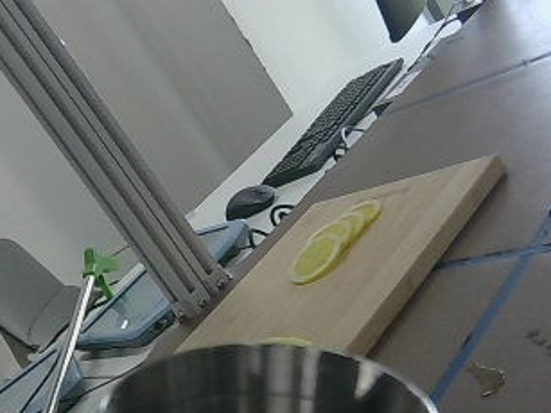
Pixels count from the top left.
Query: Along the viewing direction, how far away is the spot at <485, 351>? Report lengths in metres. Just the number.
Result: 0.534
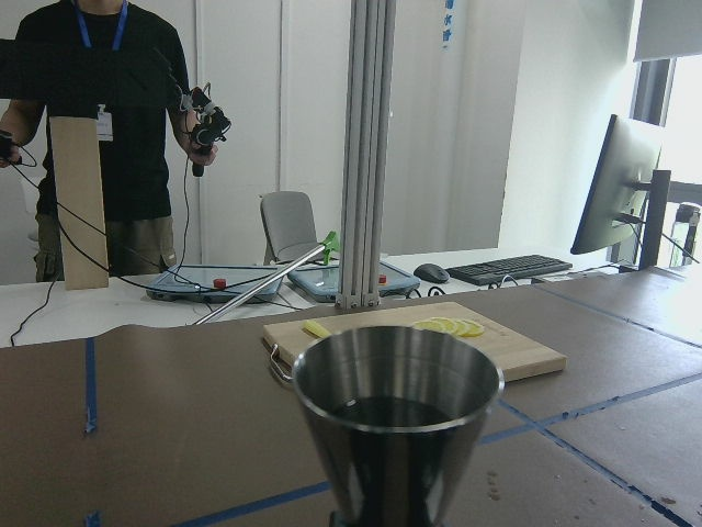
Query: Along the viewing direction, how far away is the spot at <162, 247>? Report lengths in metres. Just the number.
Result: 1.657
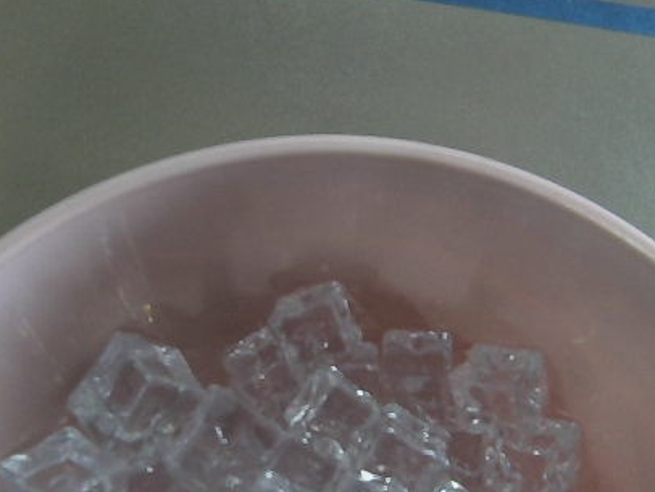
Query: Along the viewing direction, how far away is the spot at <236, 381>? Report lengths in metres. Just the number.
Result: 0.193
